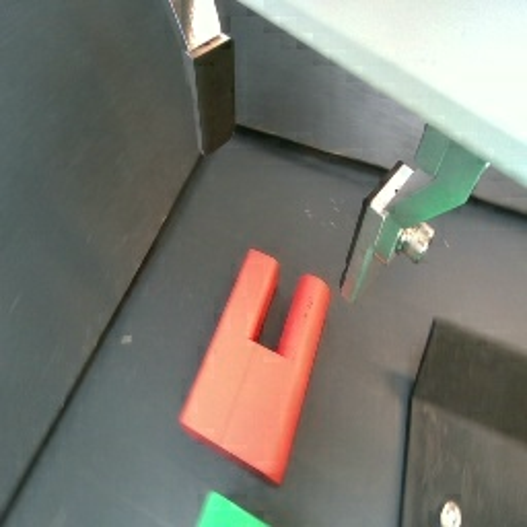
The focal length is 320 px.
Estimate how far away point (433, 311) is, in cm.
23.5
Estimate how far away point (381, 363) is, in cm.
21.9
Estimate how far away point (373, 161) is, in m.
0.287
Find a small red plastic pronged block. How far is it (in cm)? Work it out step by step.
Position in the image: (246, 398)
Endpoints: (210, 343), (307, 384)
Apparent size = √((307 - 210)² + (384 - 343)²) = 105 px
True size ≈ 6.2 cm
Depth = focal length × true size / apparent size = 320 × 6.2 / 105 = 18.9 cm
